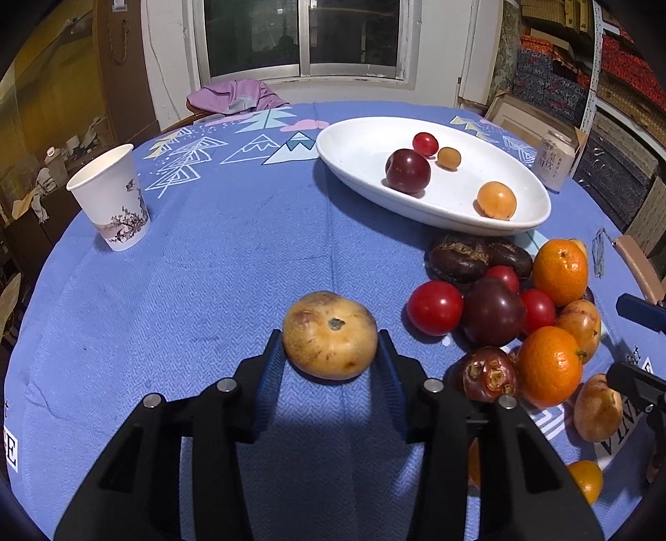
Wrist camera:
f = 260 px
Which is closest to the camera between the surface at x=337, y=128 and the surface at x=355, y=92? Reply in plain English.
Between the surface at x=337, y=128 and the surface at x=355, y=92, the one that comes first in depth is the surface at x=337, y=128.
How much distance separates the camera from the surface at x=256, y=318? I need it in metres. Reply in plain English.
The z-distance from the camera to the surface at x=256, y=318 is 0.14 m.
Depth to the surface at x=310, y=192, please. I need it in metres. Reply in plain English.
The surface at x=310, y=192 has a depth from the camera of 0.23 m.
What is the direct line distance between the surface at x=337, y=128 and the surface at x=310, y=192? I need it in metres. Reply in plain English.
Going straight from the surface at x=337, y=128 to the surface at x=310, y=192 covers 0.11 m.
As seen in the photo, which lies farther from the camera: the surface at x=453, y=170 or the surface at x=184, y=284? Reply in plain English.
Between the surface at x=453, y=170 and the surface at x=184, y=284, the one lying at greater depth is the surface at x=453, y=170.
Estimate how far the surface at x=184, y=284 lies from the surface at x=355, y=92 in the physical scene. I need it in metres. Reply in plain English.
The actual distance between the surface at x=355, y=92 and the surface at x=184, y=284 is close to 1.35 m.
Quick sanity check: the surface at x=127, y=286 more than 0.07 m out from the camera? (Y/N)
Y
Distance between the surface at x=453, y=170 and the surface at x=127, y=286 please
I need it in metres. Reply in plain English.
Taking depth into account, the surface at x=453, y=170 and the surface at x=127, y=286 are 0.34 m apart.
